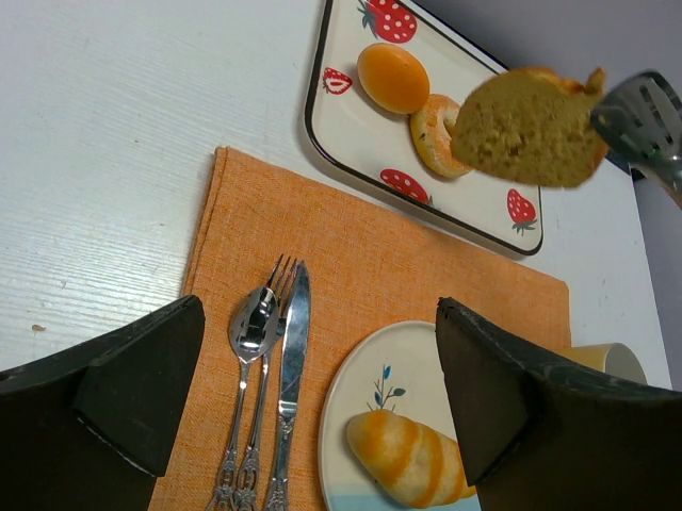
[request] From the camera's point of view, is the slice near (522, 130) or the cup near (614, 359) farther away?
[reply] The cup
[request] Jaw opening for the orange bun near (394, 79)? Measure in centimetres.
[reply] Approximately 5.8cm
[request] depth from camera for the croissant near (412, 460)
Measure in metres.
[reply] Approximately 0.310m
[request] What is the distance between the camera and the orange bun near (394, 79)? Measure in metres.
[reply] Approximately 0.422m
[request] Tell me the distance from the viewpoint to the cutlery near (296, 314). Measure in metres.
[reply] Approximately 0.334m
